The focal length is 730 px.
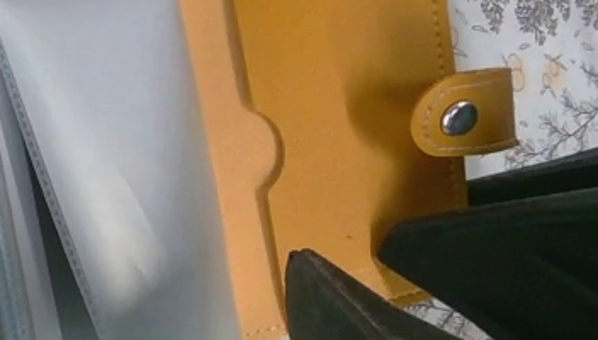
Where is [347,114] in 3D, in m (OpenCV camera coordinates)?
(0.012, -0.015, 0.200)

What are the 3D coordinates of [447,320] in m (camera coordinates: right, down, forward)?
(0.049, 0.052, 0.268)

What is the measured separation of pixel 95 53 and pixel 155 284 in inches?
2.04

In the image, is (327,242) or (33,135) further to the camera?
(327,242)

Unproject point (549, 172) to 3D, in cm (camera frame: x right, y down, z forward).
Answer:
(6.5, 0.1, 21.3)

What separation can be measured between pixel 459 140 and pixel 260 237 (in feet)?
0.18

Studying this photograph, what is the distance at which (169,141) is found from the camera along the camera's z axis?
16.7 centimetres

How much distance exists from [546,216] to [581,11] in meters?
0.20

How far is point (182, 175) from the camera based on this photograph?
17.1 cm

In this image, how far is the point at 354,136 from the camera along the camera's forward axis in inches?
7.92

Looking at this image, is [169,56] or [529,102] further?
[529,102]

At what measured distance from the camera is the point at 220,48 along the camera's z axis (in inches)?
7.44

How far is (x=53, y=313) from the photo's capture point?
145 mm

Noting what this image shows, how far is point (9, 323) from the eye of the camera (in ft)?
0.46

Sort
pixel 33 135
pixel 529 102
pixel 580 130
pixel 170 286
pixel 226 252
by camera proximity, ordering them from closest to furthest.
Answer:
pixel 33 135
pixel 170 286
pixel 226 252
pixel 529 102
pixel 580 130

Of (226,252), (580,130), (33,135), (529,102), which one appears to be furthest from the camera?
(580,130)

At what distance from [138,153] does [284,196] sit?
0.169 feet

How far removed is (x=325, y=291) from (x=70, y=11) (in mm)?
80

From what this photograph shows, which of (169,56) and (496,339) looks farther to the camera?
(496,339)

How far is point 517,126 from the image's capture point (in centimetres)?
31.2

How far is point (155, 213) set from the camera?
160mm

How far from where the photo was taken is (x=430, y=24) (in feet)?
0.68
